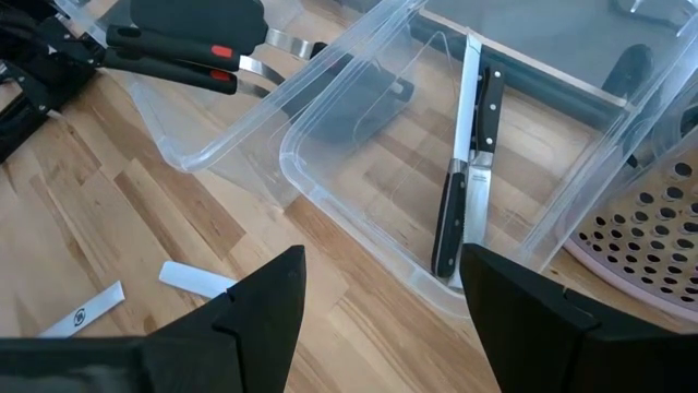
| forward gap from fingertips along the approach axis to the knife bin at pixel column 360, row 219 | 0.114 m |
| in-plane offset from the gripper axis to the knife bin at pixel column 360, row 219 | 0.007 m left, 0.040 m down |
